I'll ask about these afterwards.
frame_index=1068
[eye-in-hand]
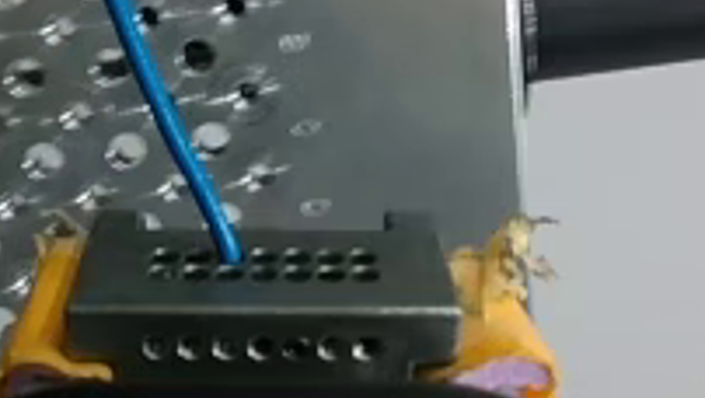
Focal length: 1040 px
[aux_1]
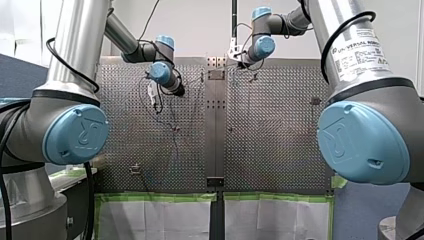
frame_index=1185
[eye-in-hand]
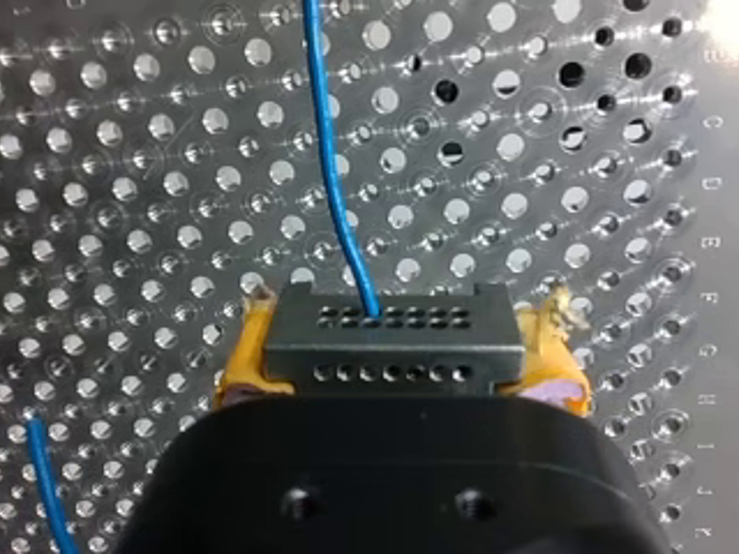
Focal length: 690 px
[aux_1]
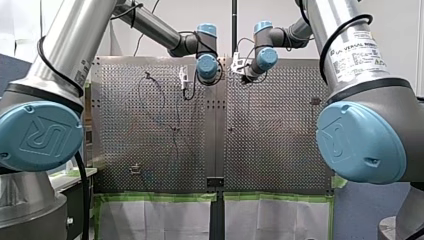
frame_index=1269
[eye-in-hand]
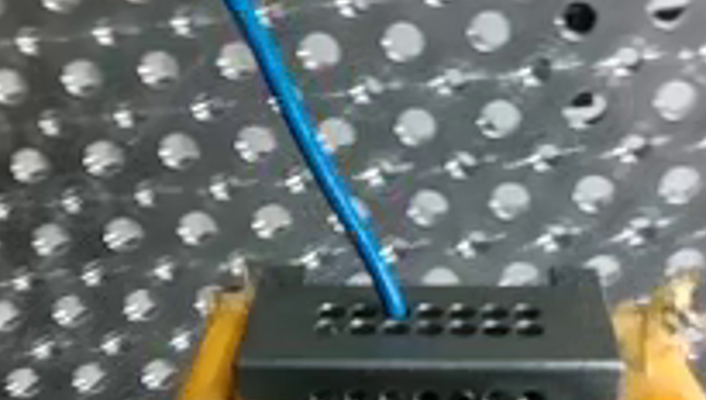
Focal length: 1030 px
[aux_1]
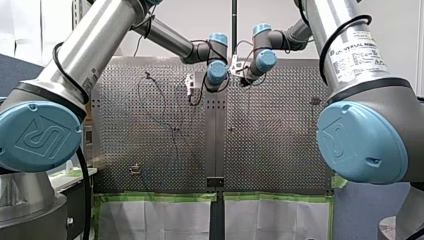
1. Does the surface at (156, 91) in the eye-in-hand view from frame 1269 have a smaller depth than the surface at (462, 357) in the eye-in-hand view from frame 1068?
No.
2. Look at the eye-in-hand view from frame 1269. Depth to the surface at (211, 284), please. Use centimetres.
26.7
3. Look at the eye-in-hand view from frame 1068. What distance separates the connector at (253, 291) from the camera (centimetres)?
12.1
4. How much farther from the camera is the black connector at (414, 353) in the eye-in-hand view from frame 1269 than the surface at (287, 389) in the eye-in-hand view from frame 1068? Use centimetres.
2.9
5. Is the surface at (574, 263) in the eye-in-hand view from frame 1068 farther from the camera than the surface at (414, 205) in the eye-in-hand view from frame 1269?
Yes.
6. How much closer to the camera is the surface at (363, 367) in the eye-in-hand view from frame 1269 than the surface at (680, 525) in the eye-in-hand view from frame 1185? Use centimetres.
15.1
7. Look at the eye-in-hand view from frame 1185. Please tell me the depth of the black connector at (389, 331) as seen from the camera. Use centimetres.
12.2
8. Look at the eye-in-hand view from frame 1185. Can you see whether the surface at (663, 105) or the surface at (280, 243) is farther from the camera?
surface at (280, 243)
